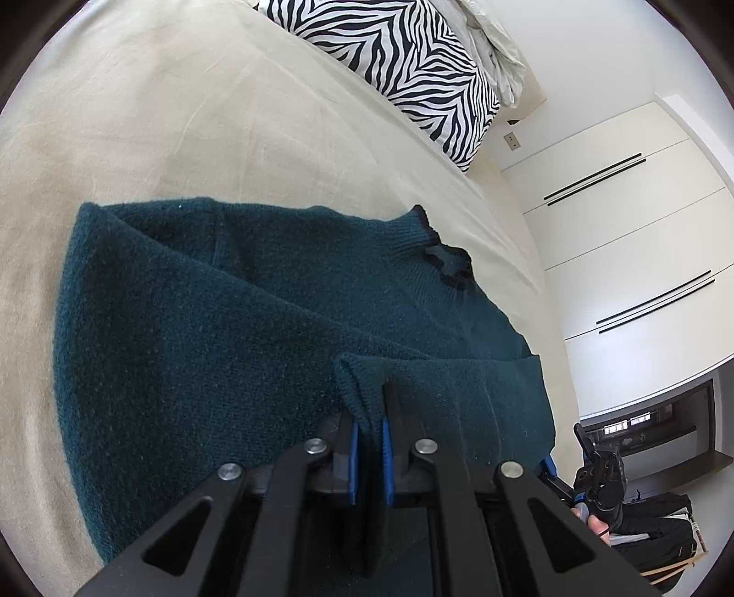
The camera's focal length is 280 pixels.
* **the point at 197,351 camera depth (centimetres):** 8.5
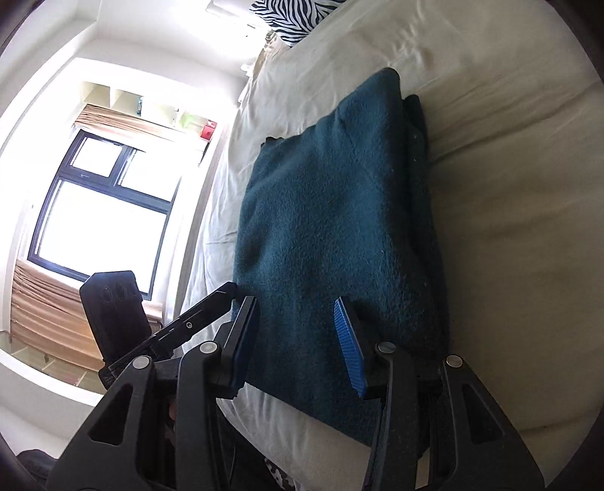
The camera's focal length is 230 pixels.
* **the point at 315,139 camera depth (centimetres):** 22.5
